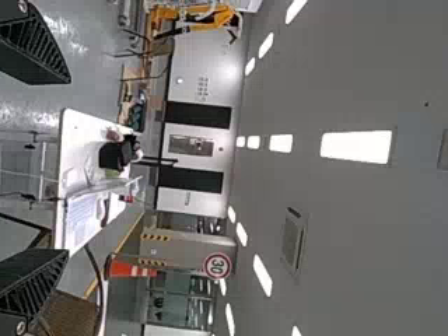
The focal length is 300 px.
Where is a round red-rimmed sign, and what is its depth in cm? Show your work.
Location: (217, 262)
Opposite edges: (218, 252), (218, 279)
Span in the image = 279 - 252 = 27 px
Physical span ≈ 44.1 cm
Depth = focal length * physical span / span in the image = 300 * 44.1 / 27 = 490.0 cm
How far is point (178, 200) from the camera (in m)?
8.998
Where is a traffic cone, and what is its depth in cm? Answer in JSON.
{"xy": [122, 269], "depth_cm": 477.3}
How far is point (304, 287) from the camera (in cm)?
361.7
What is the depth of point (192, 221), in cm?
907.2
